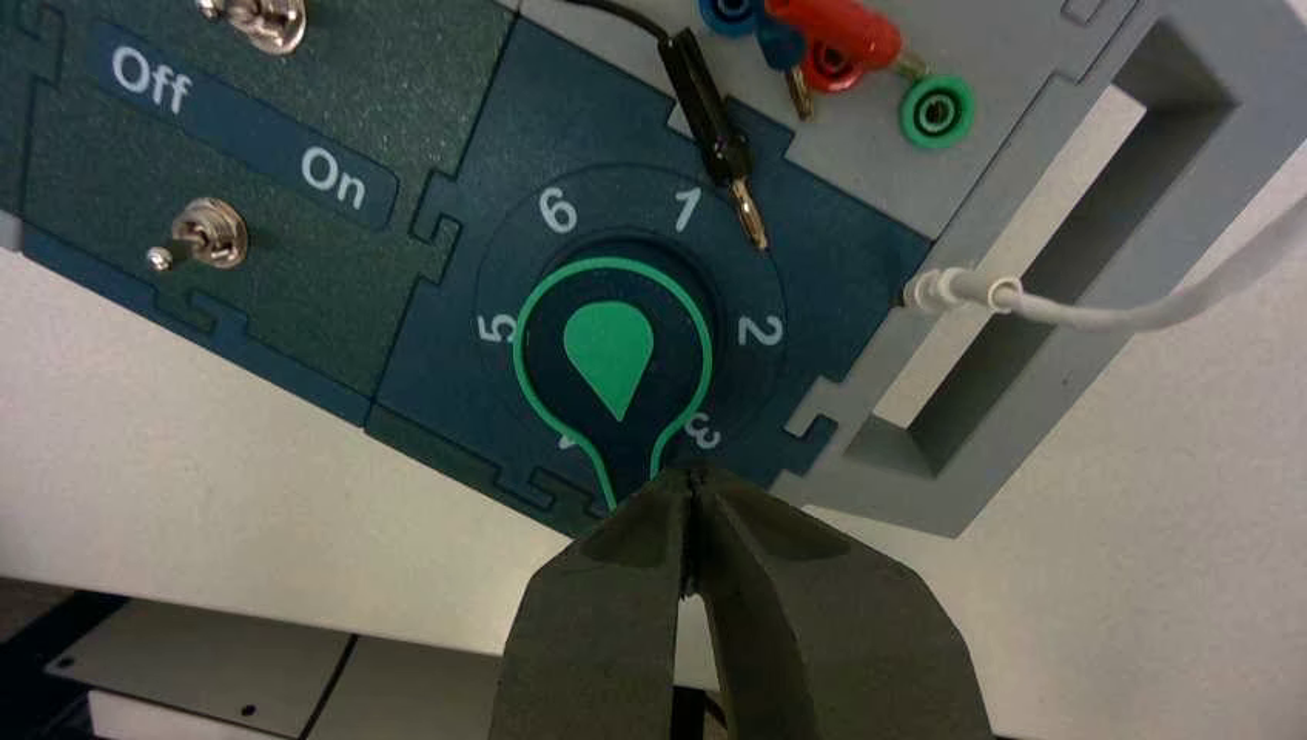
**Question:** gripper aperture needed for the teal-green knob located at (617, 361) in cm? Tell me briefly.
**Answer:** roughly 4.2 cm

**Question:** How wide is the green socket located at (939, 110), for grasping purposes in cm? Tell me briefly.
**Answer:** Around 1.4 cm, I'd say.

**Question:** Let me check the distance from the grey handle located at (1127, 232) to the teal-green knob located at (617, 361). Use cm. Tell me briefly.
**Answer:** Roughly 10.9 cm.

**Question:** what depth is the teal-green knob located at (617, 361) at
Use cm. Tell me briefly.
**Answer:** That's 13.5 cm.

